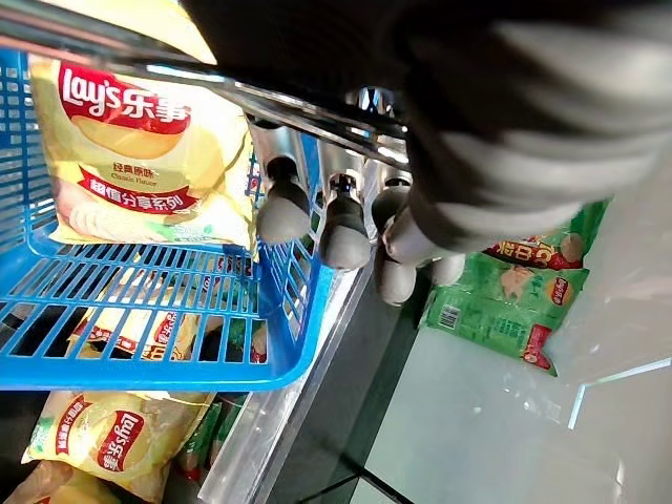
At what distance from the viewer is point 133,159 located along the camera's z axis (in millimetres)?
241

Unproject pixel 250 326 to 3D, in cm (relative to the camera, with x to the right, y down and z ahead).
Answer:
(-7.6, 4.6, 27.1)

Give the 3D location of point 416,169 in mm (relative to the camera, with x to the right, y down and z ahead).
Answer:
(16, -22, 70)

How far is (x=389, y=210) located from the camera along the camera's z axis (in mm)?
124

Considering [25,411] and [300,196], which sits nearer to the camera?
[300,196]

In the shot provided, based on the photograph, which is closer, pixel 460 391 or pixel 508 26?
pixel 508 26

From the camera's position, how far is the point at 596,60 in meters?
0.040

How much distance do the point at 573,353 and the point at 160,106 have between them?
571mm

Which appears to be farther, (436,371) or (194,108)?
(436,371)

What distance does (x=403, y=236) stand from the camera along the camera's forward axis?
9.7 centimetres

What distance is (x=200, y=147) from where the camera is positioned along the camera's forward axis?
0.811 ft

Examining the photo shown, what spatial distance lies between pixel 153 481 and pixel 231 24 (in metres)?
0.649

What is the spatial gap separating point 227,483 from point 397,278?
284 millimetres

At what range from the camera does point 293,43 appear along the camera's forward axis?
6.7 centimetres

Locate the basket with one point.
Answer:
(158, 316)

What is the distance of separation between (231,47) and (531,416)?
0.576m

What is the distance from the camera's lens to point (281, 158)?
4.76 inches

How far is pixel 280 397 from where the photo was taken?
12.25 inches
